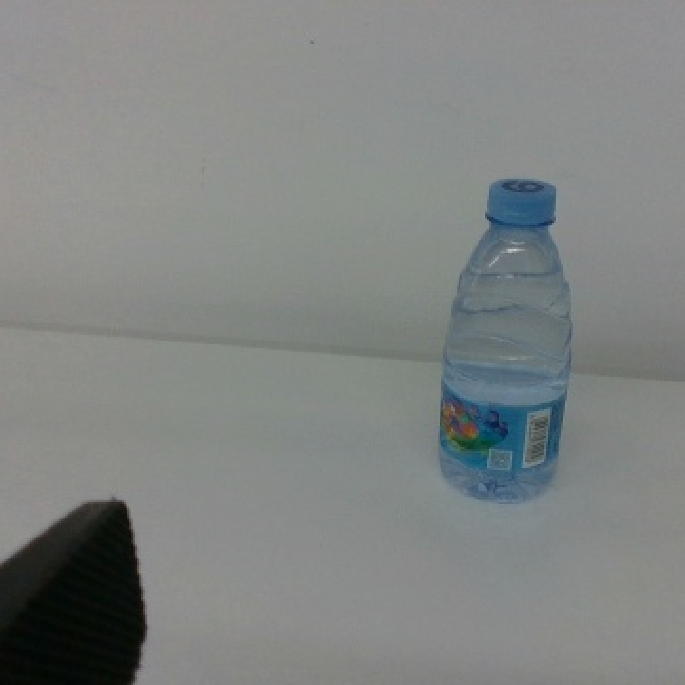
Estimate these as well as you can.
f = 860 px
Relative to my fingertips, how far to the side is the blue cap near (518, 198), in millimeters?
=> right by 57 mm
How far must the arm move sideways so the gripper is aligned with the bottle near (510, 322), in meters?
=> right by 0.055 m
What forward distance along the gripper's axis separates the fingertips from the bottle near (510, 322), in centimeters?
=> 31.9 cm
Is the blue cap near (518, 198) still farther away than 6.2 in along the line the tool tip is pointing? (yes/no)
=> yes
